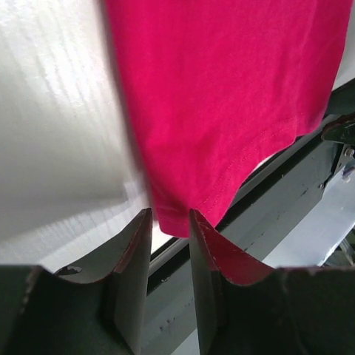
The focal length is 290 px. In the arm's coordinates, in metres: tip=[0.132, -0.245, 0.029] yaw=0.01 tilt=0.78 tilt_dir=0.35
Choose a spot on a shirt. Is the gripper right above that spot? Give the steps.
Shirt: pixel (230, 89)
Spot straight below the gripper: (159, 208)
Gap right in the image ≈ 0.052 m
Gap up in the image ≈ 0.050 m
Image right, in the arm's axes = (cos(yaw), sin(yaw)) = (cos(0.01), sin(0.01)) = (1.000, 0.010)
Image up, in the arm's axes = (-sin(yaw), cos(yaw)) = (-0.010, 1.000)
Move = gap right × image right + gap up × image up = 0.052 × (1.000, 0.010) + 0.050 × (-0.010, 1.000) = (0.051, 0.051) m
New position = tip + move = (0.132, -0.245) + (0.051, 0.051) = (0.183, -0.194) m
Length of the move = √(0.051² + 0.051²) = 0.072 m
Lined up (within 0.02 m)? 0.072 ≥ 0.02, so no
